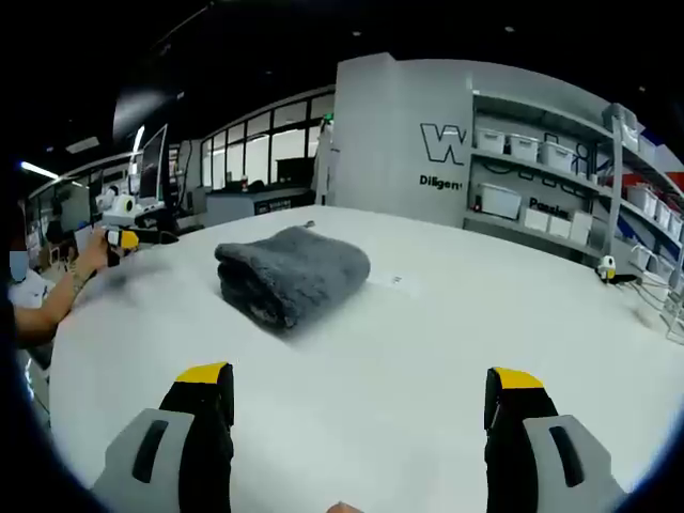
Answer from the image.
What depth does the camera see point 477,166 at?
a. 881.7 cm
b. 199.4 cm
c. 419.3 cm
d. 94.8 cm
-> b
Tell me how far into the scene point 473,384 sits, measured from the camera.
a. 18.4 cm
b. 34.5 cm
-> a
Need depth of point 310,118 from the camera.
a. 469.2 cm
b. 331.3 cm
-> b
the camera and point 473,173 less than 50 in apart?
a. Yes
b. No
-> b
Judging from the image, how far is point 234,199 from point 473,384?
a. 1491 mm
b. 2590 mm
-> b
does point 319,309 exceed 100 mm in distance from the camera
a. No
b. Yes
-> b
